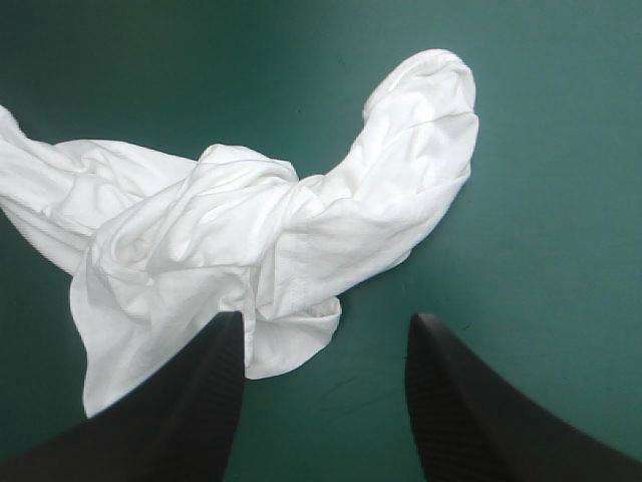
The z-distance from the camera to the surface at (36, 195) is 38 centimeters.
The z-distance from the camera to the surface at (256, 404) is 34 centimeters.
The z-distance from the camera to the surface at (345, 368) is 33 centimeters.
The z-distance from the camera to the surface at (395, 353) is 33 centimeters.
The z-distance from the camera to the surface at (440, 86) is 32 centimeters.
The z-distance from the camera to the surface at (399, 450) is 32 centimeters.
